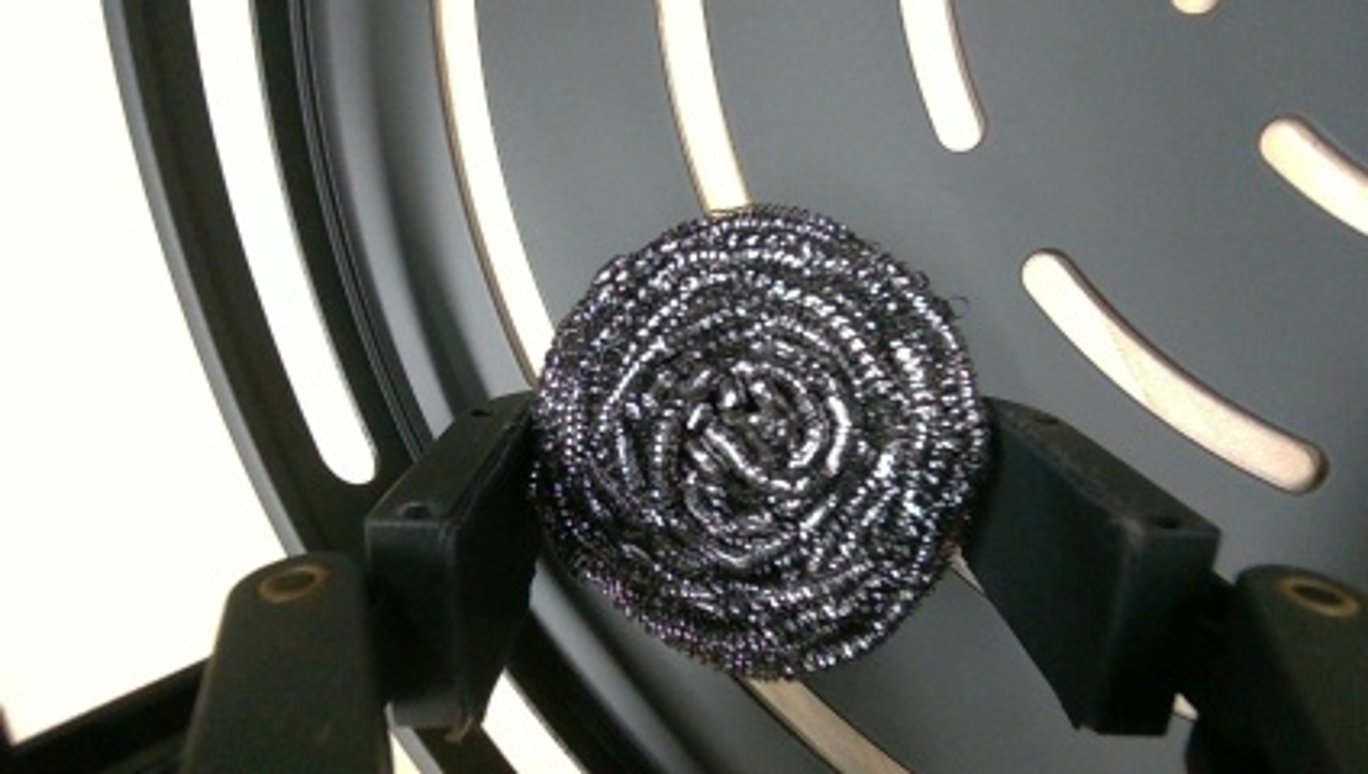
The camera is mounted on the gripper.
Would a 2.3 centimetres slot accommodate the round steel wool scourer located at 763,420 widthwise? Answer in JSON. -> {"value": false}
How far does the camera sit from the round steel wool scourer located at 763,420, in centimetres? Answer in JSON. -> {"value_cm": 7.1}
